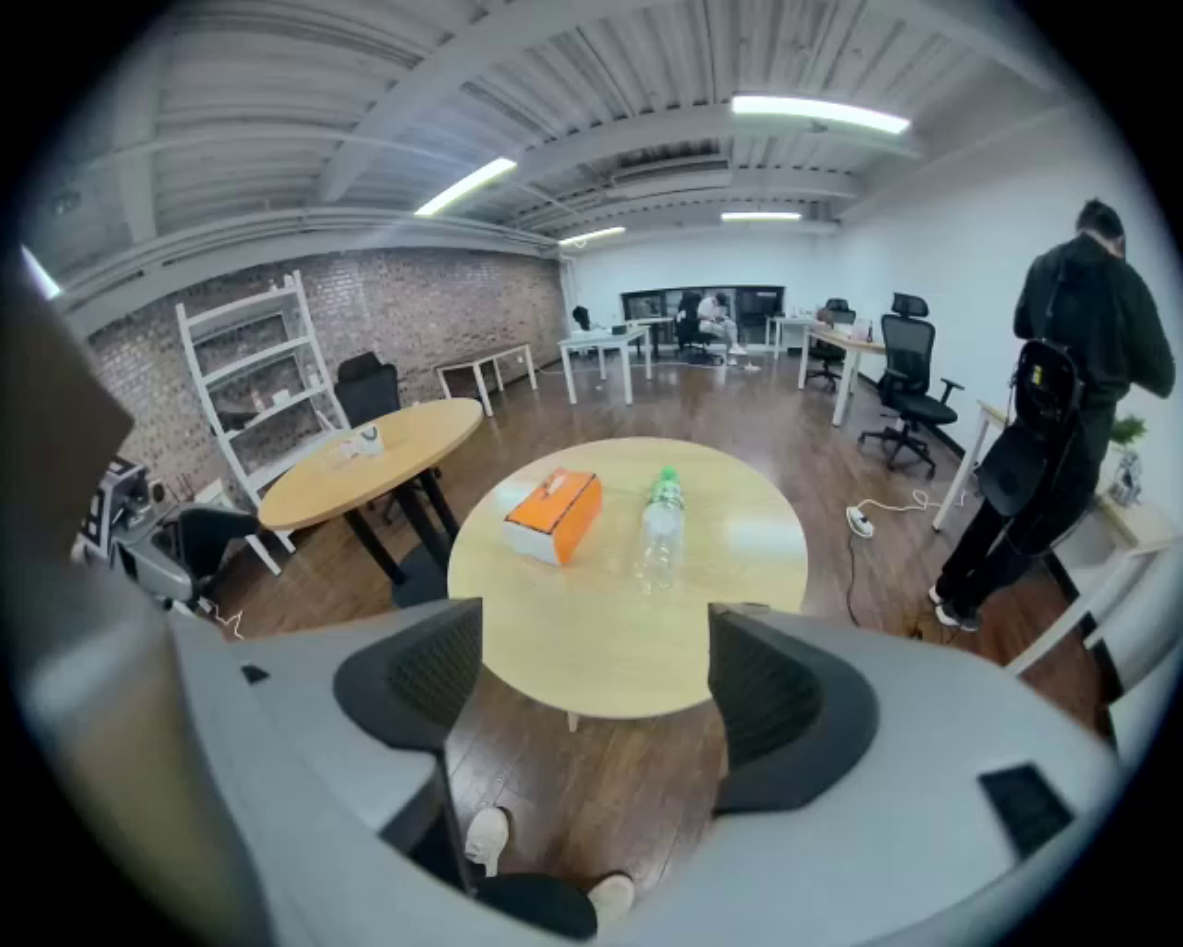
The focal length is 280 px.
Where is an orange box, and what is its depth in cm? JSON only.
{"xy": [548, 524], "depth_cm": 35.9}
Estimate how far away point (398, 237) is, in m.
2.34
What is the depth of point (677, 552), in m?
0.37
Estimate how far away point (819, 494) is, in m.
1.37
